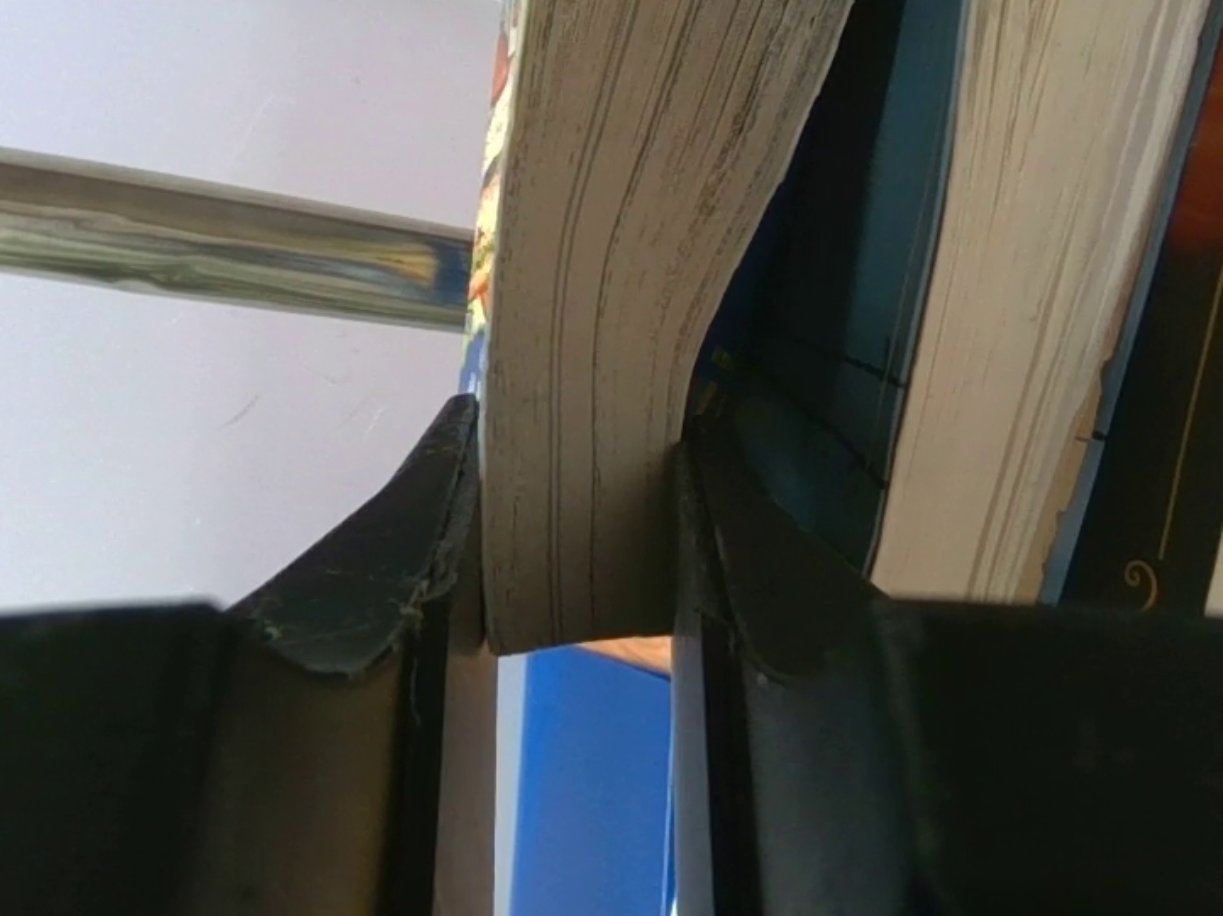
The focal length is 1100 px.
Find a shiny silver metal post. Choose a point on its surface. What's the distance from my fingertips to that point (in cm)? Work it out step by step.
Where the fingertips would meet: pixel (593, 442), depth ≈ 14.9 cm
Shiny silver metal post: pixel (14, 207), depth ≈ 22.7 cm
Ahead = object depth − fingertip depth = 22.7 − 14.9 = 7.8 cm
Right of the fingertips ≈ -12.1 cm
Down from the fingertips ≈ -4.0 cm
Straight-line distance = √(ahead² + right² + down²) = √(7.8² + (-12.1)² + (-4.0)²) = 14.9 cm
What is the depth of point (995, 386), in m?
0.124
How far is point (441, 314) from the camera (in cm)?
26.2
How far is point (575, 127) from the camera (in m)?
0.116
